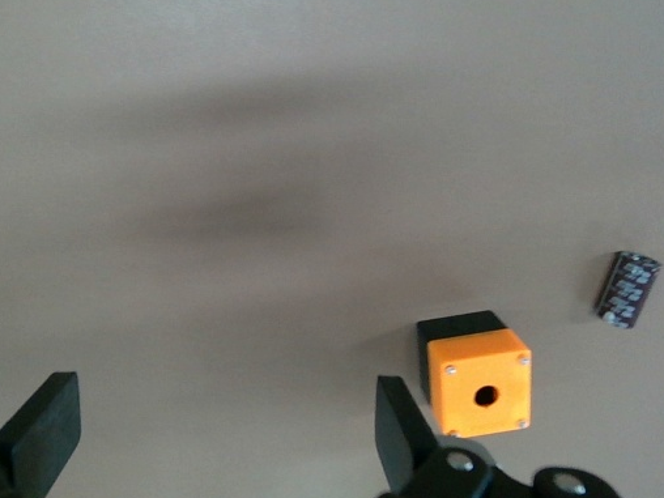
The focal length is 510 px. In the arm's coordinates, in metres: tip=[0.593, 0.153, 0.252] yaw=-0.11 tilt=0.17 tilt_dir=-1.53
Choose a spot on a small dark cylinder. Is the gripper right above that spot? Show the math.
Small dark cylinder: at (625, 286)
Going straight down, the gripper lands at: (240, 190)
Offset right in the picture ≈ 0.325 m
Offset up in the picture ≈ -0.089 m
Picture right, in the arm's axes = (cos(yaw), sin(yaw)) = (cos(-0.11), sin(-0.11)) = (0.994, -0.110)
Picture up, in the arm's axes = (-sin(yaw), cos(yaw)) = (0.110, 0.994)
Move = offset right × picture right + offset up × picture up = 0.325 × (0.994, -0.110) + (-0.089) × (0.110, 0.994) = (0.313, -0.124) m
New position = tip + move = (0.593, 0.153) + (0.313, -0.124) = (0.906, 0.029) m
Length of the move = √(0.313² + (-0.124)²) = 0.337 m
Lined up (within 0.02 m)? 0.337 ≥ 0.02, so no
